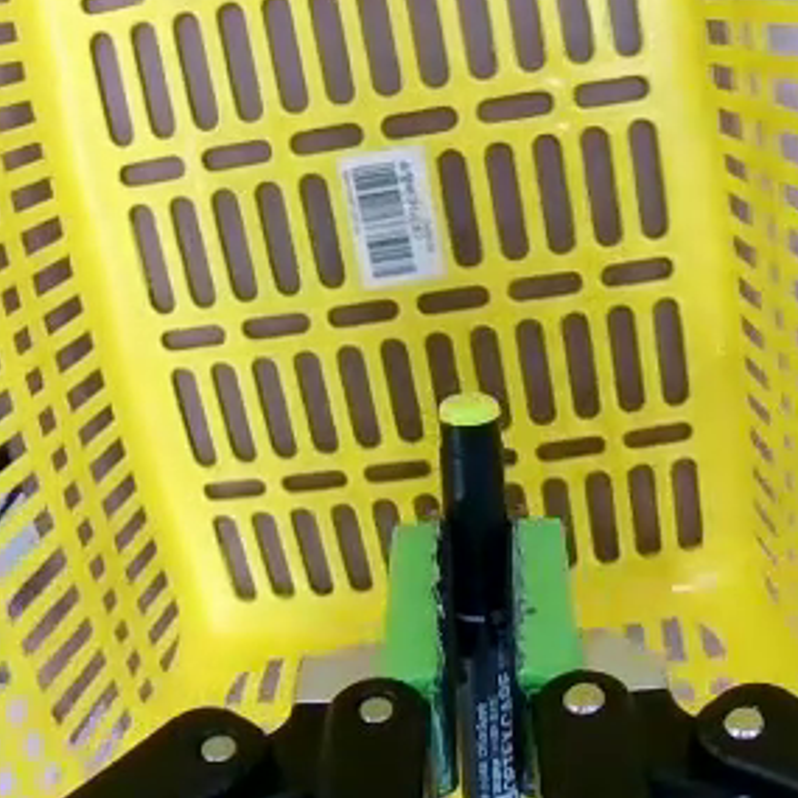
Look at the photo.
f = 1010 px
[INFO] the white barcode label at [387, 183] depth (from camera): 29 centimeters
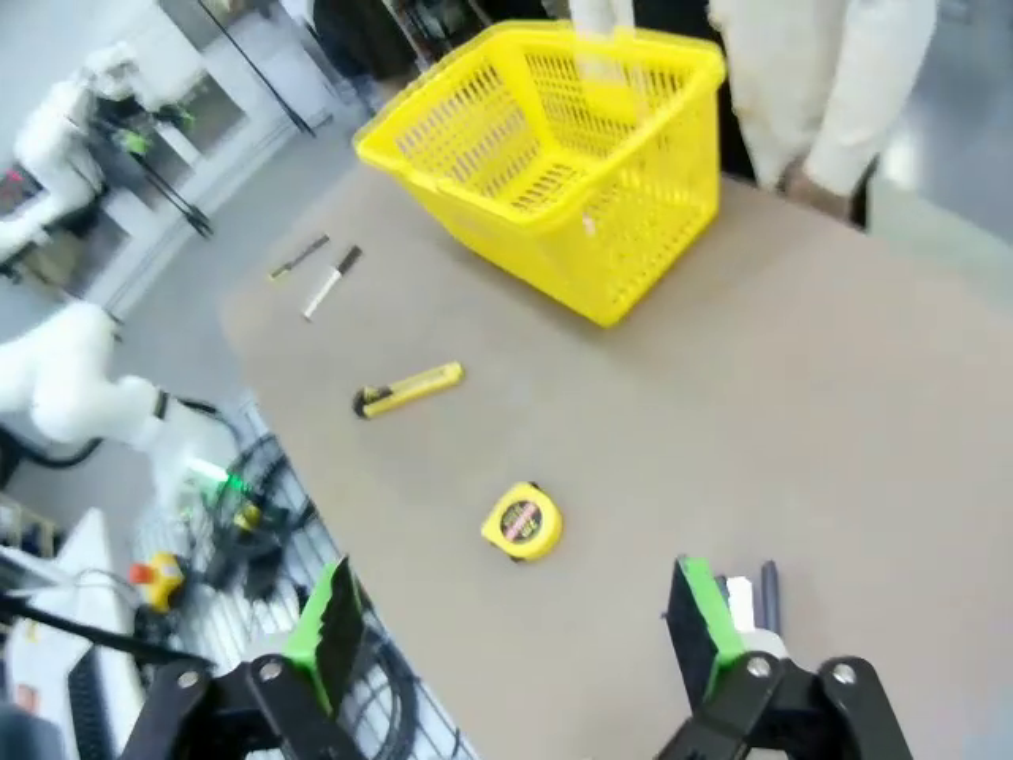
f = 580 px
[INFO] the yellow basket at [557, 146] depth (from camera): 72 centimeters
